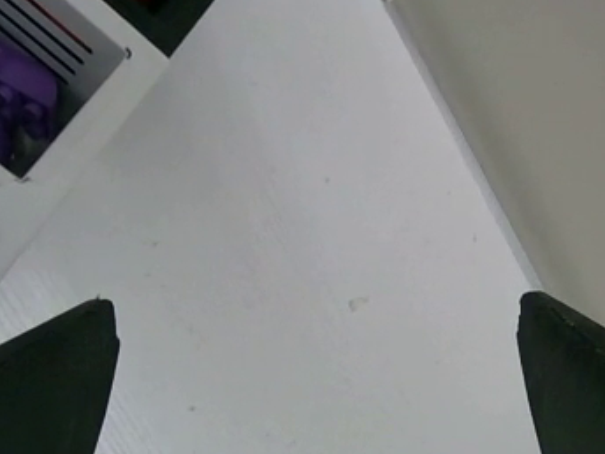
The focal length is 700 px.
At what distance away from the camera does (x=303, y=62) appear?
0.523 meters

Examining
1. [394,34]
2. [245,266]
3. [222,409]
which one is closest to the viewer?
[222,409]

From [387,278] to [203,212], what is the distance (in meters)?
0.157

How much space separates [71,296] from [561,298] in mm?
456

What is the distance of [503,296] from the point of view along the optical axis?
0.597m

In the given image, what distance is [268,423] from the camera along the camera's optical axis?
447mm

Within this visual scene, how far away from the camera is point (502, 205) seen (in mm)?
627

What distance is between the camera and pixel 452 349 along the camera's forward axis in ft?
1.805

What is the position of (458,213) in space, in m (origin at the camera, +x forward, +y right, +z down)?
(0.585, 0.132, -0.011)

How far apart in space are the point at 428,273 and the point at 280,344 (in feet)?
0.491

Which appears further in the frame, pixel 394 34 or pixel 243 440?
pixel 394 34

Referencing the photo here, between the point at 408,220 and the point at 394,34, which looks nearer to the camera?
the point at 408,220

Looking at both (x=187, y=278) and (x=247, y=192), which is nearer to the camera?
(x=187, y=278)

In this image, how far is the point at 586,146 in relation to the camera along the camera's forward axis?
563 mm

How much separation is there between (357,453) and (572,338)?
39.4 centimetres

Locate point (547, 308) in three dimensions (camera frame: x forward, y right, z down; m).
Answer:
(0.126, 0.045, 0.015)

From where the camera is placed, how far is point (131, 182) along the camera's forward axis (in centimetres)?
42.9

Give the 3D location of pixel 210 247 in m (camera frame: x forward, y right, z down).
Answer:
(0.449, -0.058, 0.013)

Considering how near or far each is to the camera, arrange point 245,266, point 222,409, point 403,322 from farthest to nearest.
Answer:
1. point 403,322
2. point 245,266
3. point 222,409

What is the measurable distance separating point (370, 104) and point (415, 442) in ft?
0.859

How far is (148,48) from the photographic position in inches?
12.01

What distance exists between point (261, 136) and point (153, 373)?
0.177m

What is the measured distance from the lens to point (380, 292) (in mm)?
520
